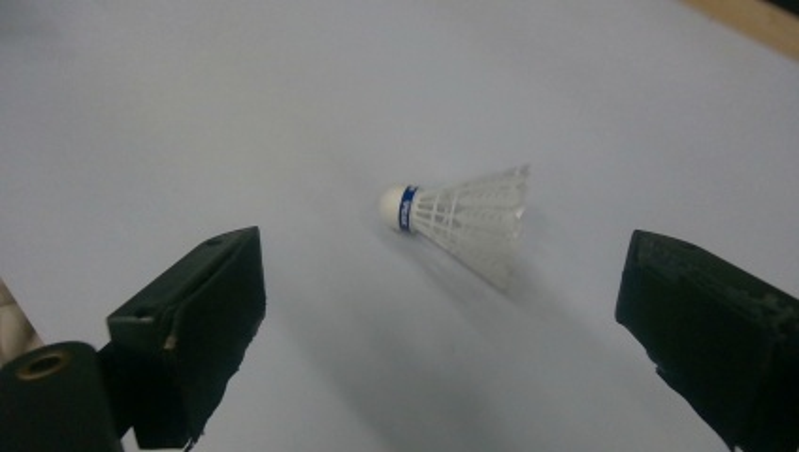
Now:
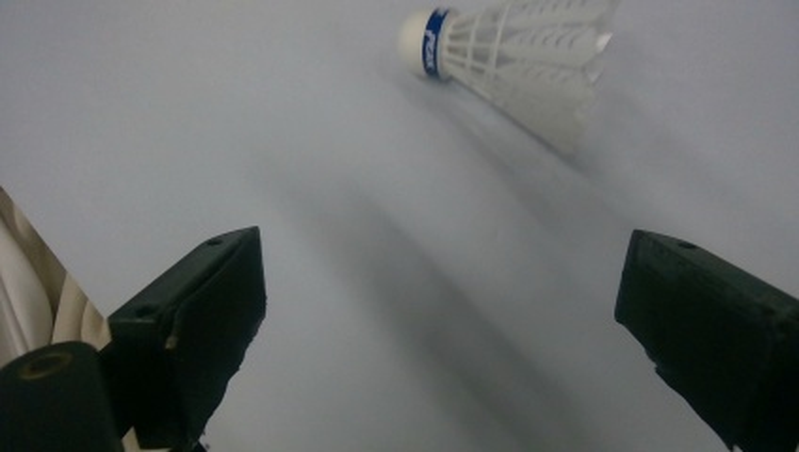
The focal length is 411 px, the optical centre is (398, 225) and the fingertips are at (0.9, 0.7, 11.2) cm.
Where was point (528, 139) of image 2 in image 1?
[473, 277]
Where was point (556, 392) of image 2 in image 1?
out of view
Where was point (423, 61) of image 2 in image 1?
[398, 220]
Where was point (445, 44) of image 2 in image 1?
[415, 210]
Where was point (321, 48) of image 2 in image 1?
[318, 205]
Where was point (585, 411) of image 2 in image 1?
out of view
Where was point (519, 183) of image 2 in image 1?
[468, 309]
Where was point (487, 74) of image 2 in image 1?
[444, 232]
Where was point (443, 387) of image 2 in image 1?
out of view
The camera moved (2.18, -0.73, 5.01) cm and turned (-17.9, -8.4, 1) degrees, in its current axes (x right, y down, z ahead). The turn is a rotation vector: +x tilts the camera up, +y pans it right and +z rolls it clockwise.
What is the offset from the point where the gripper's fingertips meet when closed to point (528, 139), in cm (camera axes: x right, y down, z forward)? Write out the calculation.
In image 1: (473, 277)
Lens distortion: small, but there's too little parallax to triangulate reliably
Estimated depth ≈ 17.0 cm
Right of the camera = (x − centre x) × depth ÷ focal length = (528 − 398) × 17.0 ÷ 411 = 5.4 cm
Down from the camera = (y − centre y) × depth ÷ focal length = (139 − 225) × 17.0 ÷ 411 = -3.6 cm
Offset = (right, down, depth) − fingertips = (5.4, -3.6, 17.0) − (0.9, 0.7, 11.2) = (4.5, -4.3, 5.8) cm
Between the fingers? no
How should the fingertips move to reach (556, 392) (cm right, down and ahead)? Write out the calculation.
In image 1: out of view, so can't triangulate
Estimated depth ≈ 15.5 cm
Right of the camera = (x − centre x) × depth ÷ focal length = (556 − 398) × 15.5 ÷ 411 = 6.0 cm
Down from the camera = (y − centre y) × depth ÷ focal length = (392 − 225) × 15.5 ÷ 411 = 6.3 cm
Offset = (right, down, depth) − fingertips = (6.0, 6.3, 15.5) − (0.9, 0.7, 11.2) = (5.1, 5.6, 4.3) cm
Between the fingers? no
